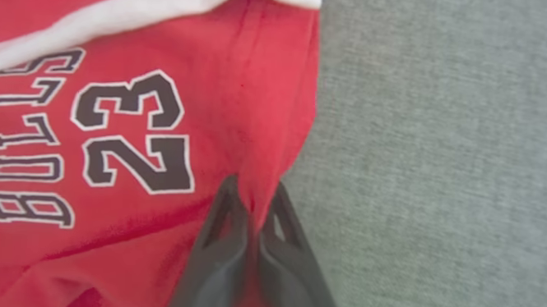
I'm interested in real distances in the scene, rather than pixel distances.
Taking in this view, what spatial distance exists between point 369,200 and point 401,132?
22 mm

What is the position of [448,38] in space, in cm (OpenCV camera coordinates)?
(5.2, -3.4, 12.5)

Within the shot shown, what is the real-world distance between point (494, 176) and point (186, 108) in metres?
0.090

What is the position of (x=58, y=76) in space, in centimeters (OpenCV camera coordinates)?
(-6.2, -2.2, 11.2)

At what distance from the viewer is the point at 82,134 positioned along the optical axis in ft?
0.364

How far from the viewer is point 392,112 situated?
0.124 m

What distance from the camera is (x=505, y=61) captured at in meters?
0.124

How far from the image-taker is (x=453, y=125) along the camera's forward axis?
12.3 cm

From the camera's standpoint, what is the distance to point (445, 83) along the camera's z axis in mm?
124

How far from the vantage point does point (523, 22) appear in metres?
0.125

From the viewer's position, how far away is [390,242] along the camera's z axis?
122 millimetres

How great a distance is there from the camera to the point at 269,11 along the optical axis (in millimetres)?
111

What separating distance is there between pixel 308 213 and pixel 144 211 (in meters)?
0.048

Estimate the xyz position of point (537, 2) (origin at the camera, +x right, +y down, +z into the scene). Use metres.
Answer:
(0.078, -0.045, 0.126)

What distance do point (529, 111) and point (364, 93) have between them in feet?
0.154

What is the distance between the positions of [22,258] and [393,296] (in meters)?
0.109

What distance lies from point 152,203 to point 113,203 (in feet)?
0.037

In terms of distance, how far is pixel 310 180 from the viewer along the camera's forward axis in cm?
12.3
